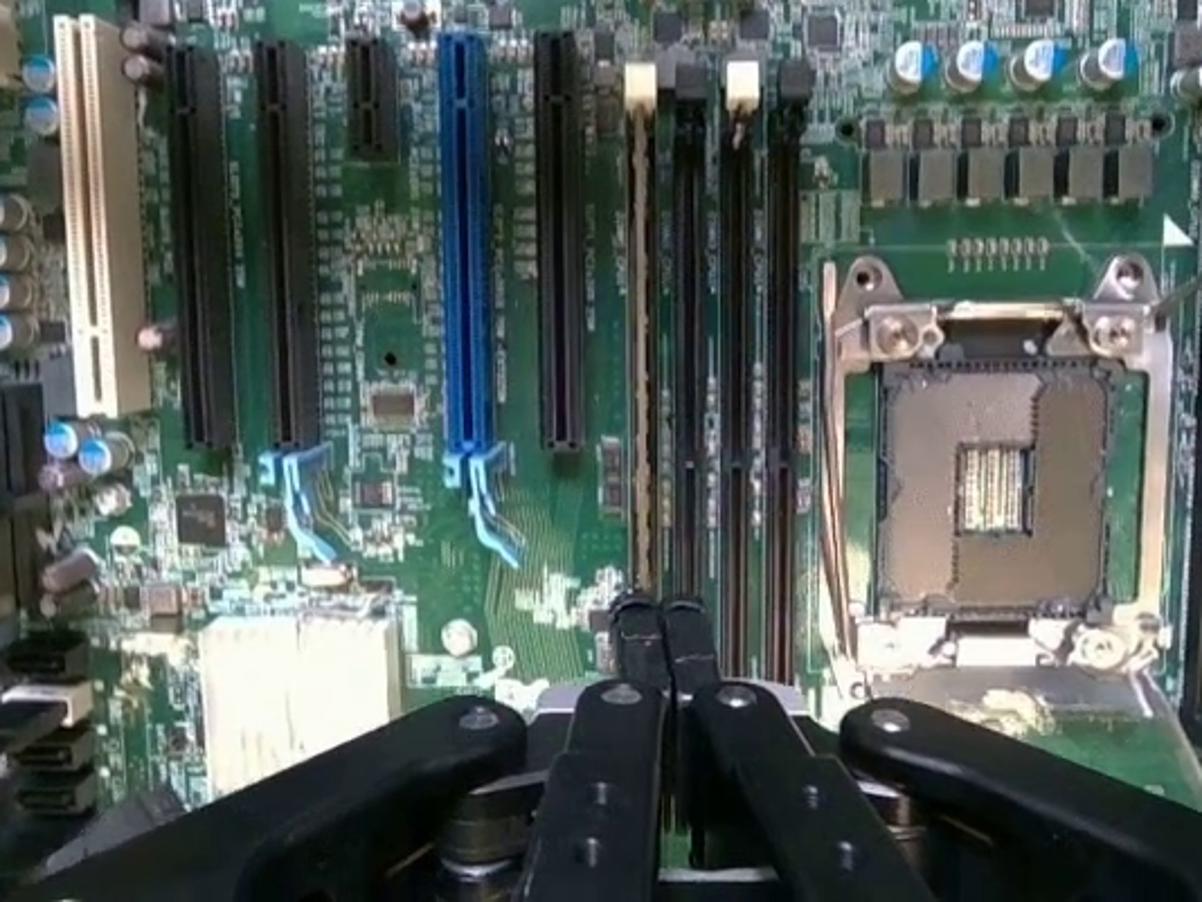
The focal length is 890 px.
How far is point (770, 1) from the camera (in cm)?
19.1
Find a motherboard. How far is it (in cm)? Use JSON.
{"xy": [503, 237], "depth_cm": 19.9}
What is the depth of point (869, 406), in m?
0.196
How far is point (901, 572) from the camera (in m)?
0.198
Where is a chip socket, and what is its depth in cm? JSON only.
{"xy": [993, 446], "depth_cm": 19.5}
